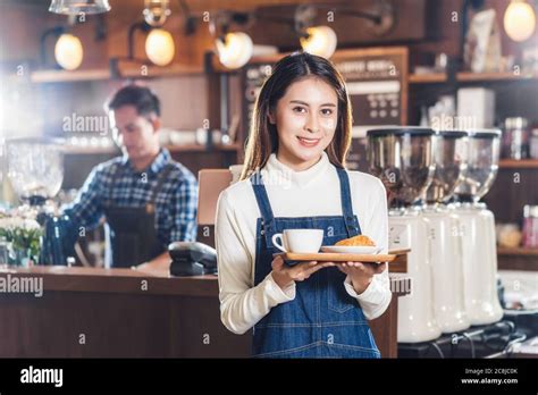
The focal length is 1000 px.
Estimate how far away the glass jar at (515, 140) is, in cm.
474.6
